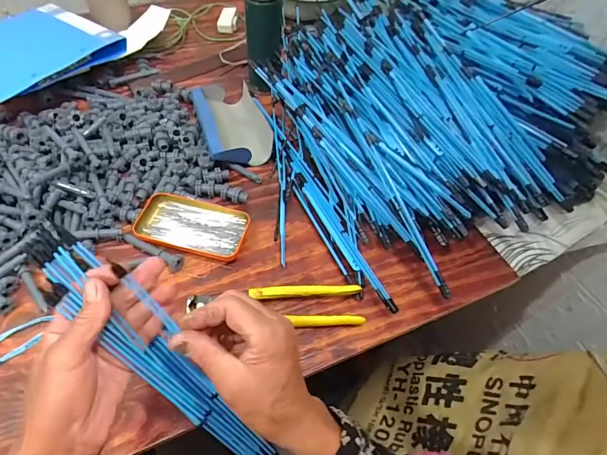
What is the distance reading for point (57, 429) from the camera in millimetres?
255

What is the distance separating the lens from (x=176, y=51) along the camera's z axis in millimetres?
821

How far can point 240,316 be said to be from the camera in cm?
29.7

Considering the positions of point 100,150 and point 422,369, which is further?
point 422,369

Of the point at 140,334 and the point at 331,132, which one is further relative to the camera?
the point at 331,132

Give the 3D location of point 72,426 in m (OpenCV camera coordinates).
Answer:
(-0.162, 0.139, 0.262)

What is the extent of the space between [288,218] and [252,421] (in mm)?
320

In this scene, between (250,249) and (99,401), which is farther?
(250,249)

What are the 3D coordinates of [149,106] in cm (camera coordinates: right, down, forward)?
(-26.7, -21.0, 65.9)

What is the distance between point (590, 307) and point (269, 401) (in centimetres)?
70.4

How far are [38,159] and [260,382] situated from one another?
1.584 feet

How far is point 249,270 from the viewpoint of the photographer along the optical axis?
0.502m

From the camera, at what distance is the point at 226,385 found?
0.293 metres

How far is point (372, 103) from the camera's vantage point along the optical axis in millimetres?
544

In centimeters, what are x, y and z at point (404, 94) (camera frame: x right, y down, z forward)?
(13.4, -18.0, 53.7)

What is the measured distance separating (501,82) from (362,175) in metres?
0.236

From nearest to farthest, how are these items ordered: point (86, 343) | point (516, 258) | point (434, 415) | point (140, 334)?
point (86, 343)
point (140, 334)
point (516, 258)
point (434, 415)

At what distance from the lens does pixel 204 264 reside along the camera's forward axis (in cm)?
50.4

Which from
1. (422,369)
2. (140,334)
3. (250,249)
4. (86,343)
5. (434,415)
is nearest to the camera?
(86,343)

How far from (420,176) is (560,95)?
20.9cm

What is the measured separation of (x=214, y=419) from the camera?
0.375 m

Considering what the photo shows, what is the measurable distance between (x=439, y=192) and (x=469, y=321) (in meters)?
0.653

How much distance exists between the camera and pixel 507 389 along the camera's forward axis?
0.652 m
